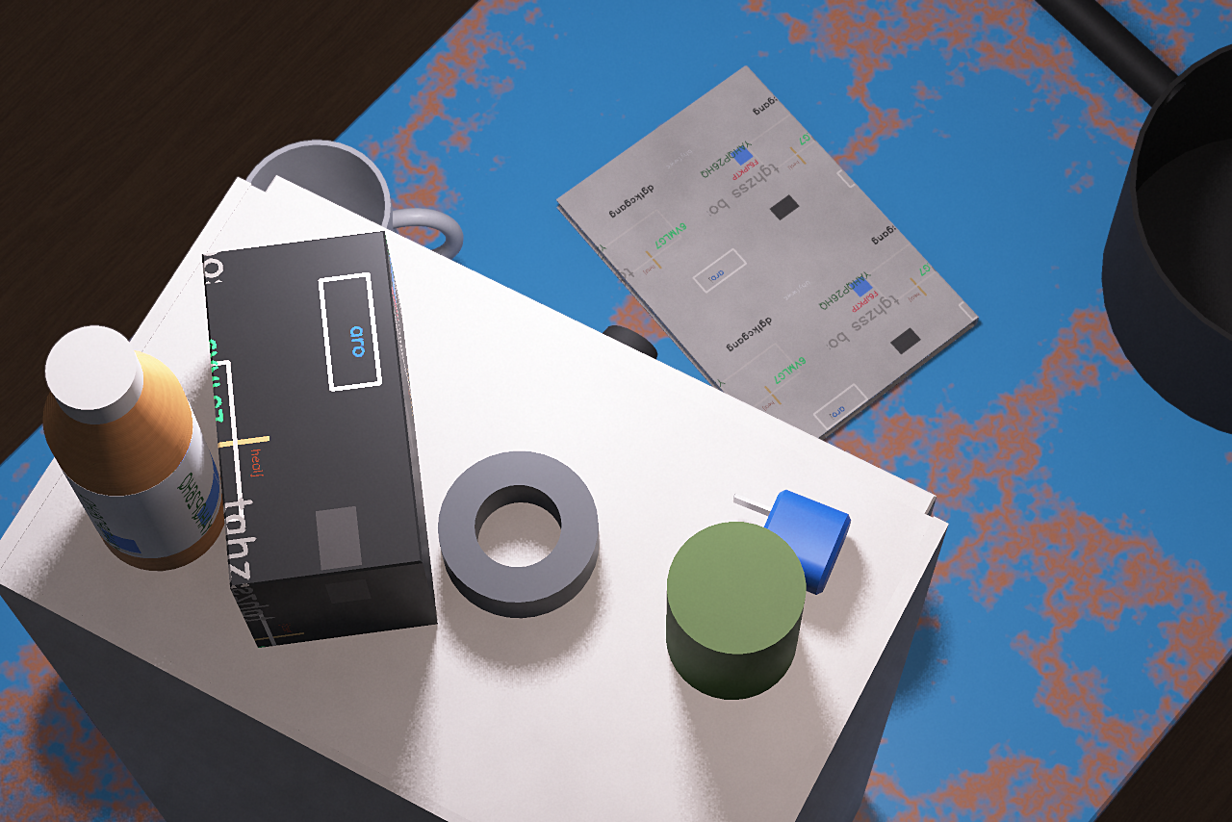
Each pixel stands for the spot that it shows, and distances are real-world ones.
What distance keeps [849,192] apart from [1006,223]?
93mm

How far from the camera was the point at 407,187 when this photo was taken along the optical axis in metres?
1.547

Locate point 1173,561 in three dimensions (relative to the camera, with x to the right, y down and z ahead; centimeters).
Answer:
(30.6, 8.3, 145.6)

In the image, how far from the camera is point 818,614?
0.979 m

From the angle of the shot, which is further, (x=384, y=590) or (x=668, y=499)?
(x=668, y=499)

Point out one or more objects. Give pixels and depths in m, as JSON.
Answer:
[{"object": "cylinder", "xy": [733, 609], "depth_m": 0.920}]

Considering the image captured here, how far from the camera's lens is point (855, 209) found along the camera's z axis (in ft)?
5.008

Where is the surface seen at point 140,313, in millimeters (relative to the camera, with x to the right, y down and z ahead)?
(-418, -86, 2329)

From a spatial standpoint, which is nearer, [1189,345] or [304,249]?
[304,249]

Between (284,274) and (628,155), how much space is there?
609 mm

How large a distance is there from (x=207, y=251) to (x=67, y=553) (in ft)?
0.435

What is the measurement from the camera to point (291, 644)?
3.206ft

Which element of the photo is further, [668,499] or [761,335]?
[761,335]

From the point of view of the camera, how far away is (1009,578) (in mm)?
1453

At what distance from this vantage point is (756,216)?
152.6 centimetres

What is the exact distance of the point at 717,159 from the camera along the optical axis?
1.540m

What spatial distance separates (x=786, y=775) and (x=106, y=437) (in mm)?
272

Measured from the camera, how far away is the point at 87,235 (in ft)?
7.735
